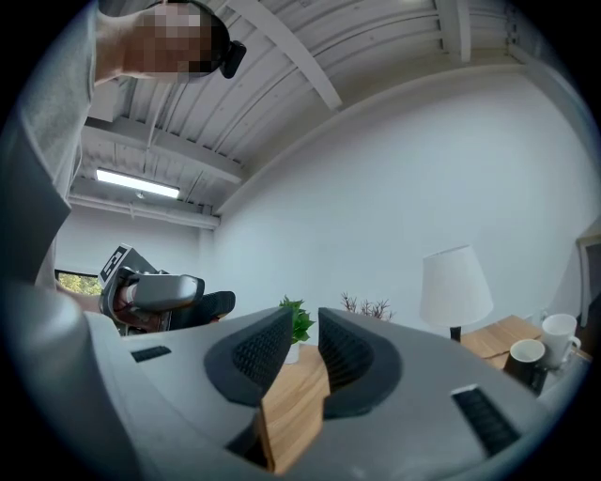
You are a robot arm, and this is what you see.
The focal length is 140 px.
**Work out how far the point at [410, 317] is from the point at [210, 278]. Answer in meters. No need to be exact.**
3.58 m

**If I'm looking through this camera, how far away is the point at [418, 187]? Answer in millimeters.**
836 mm

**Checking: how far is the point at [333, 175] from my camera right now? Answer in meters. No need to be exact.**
1.30 m

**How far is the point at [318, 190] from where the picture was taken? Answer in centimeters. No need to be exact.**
140 cm

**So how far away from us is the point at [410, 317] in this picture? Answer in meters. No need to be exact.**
0.79 m

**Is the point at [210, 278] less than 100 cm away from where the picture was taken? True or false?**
false

